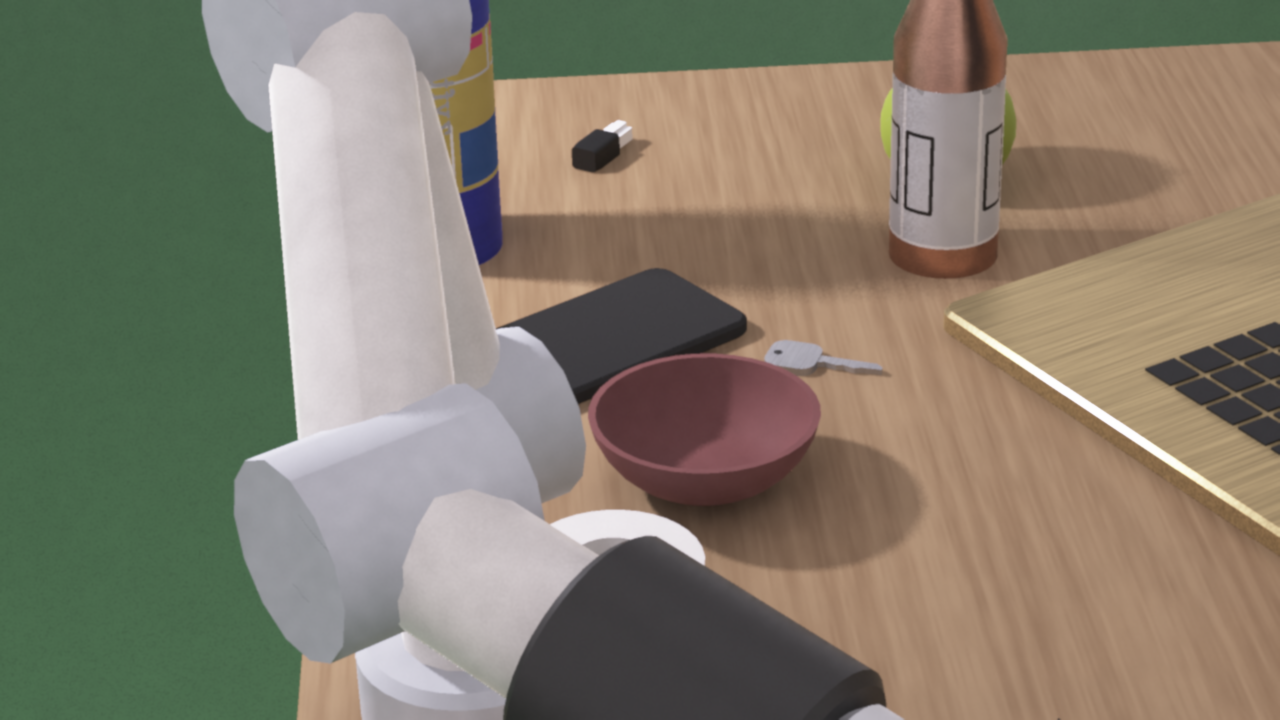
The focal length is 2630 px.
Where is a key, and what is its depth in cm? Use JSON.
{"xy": [813, 358], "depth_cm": 113.8}
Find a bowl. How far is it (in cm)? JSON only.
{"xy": [704, 426], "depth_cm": 108.5}
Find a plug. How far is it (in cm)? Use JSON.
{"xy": [600, 147], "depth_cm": 130.9}
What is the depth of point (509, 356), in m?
0.866
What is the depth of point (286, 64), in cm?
81.4
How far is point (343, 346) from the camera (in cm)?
74.5
